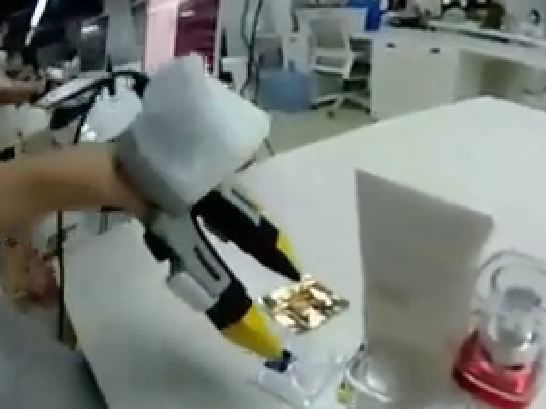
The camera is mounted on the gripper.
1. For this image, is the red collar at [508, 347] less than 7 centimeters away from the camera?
Nope.
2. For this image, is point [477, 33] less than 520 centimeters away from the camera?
Yep.
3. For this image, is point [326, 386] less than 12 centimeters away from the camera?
Nope.
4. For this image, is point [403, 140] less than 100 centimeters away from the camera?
Yep.
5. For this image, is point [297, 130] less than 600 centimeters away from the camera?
Yep.
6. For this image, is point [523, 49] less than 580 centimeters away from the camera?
Yep.
